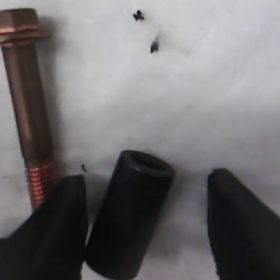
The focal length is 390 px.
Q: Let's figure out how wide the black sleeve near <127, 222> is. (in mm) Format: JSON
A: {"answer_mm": 18}
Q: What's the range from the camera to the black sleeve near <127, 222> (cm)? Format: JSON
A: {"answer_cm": 11.1}
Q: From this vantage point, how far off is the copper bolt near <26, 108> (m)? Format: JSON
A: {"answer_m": 0.119}
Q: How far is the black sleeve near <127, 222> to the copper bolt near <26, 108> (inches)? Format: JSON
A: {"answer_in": 1.8}
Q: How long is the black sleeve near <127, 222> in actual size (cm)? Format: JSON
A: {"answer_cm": 3.8}
